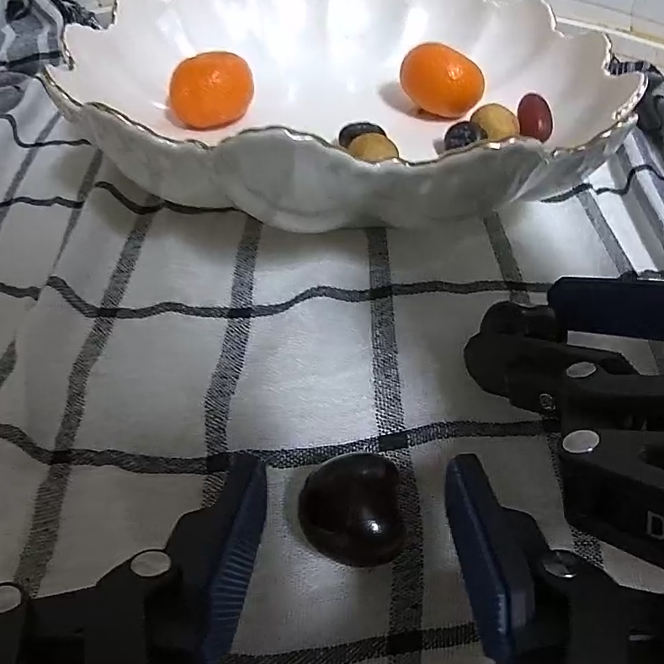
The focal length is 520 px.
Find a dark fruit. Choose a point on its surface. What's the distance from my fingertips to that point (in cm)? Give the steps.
Where the fingertips would meet: at (354, 468), depth ≈ 13.1 cm
Dark fruit: at (349, 497), depth ≈ 11.9 cm
Forward = object depth - fingertip depth = 11.9 - 13.1 = -1.2 cm
Right of the fingertips ≈ -0.1 cm
Down from the fingertips ≈ 0.4 cm
Straight-line distance = √(forward² + right² + down²) = √((-1.2)² + (-0.1)² + 0.4²) = 1.3 cm
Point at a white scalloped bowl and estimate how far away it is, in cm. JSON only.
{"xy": [321, 41], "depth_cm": 30.7}
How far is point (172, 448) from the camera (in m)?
0.14
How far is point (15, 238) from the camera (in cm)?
20.3
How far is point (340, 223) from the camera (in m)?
0.17
